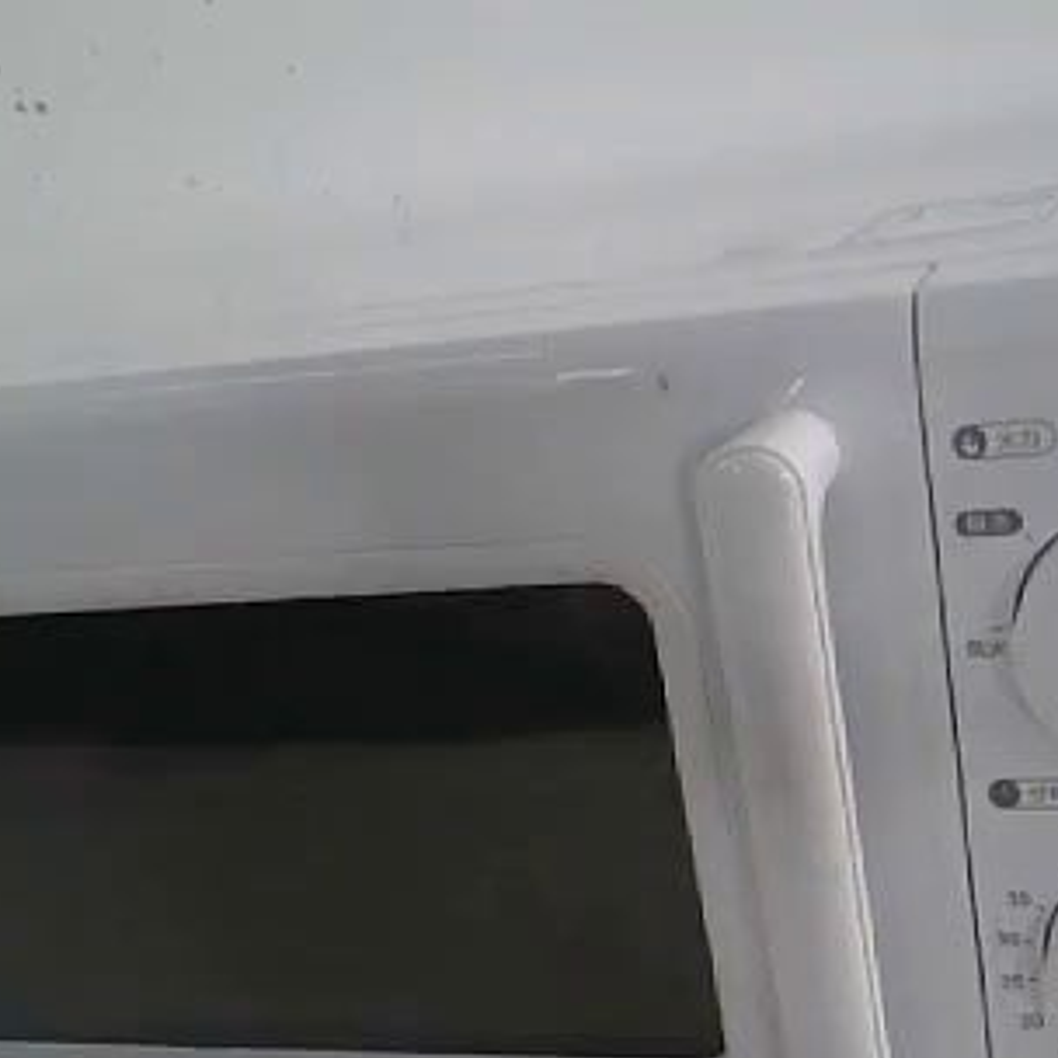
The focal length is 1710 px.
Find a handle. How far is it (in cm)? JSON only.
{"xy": [763, 485], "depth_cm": 30.3}
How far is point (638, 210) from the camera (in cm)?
62.6
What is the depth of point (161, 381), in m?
0.359
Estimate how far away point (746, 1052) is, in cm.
38.9
